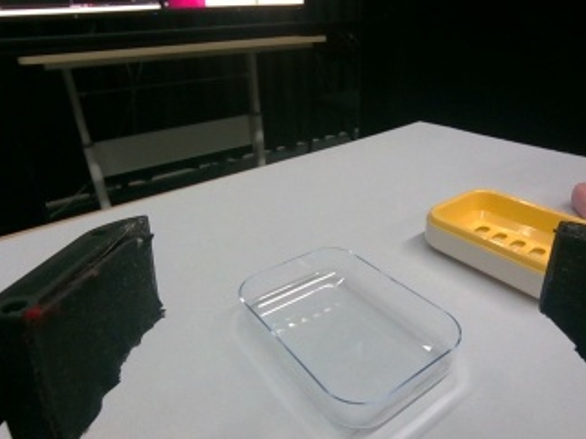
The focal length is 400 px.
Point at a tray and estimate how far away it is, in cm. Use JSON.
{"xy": [367, 341], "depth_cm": 26.6}
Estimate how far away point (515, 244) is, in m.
0.342
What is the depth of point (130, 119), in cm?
208.9
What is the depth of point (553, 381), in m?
0.232
